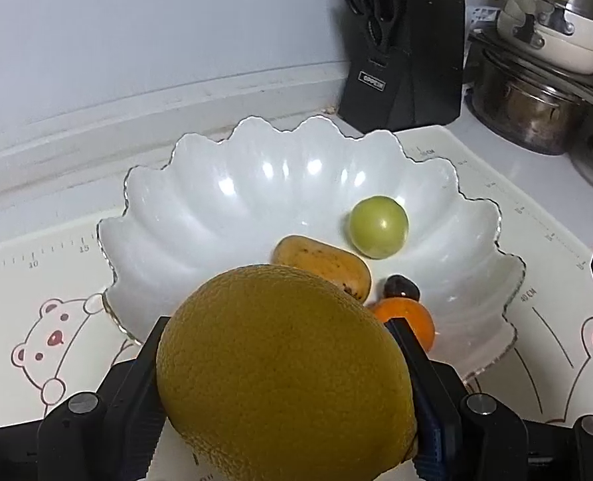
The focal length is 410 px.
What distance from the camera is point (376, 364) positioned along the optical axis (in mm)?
77

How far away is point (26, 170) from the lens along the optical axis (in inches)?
14.24

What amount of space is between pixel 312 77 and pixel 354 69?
5.9 centimetres

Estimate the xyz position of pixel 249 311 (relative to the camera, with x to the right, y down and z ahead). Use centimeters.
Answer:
(-1.0, 1.5, 8.3)

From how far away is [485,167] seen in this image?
0.475 m

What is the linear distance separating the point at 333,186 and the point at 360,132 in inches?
6.75

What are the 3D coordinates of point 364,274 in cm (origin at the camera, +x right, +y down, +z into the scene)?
(4.6, 2.3, 27.3)

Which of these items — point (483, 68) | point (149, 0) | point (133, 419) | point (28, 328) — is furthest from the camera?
point (483, 68)

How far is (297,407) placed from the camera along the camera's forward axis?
0.071 m

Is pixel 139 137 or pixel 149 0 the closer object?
pixel 149 0

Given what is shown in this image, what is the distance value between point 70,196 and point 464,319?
372 mm

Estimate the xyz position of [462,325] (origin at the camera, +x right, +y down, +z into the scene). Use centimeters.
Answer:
(11.4, 5.9, 26.1)

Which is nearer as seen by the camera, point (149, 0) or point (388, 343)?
point (388, 343)

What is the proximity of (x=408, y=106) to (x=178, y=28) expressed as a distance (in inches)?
11.09

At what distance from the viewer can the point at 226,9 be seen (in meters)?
0.390

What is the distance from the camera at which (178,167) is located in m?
0.317

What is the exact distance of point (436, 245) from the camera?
1.066 ft

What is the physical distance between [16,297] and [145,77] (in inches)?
10.32

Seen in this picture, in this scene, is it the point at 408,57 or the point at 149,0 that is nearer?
the point at 149,0

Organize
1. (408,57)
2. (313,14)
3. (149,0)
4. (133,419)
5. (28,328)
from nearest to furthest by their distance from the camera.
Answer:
1. (133,419)
2. (28,328)
3. (149,0)
4. (408,57)
5. (313,14)

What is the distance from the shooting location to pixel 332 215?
36.2 cm

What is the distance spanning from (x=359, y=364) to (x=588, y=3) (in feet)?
2.014

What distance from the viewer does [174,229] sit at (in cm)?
30.7
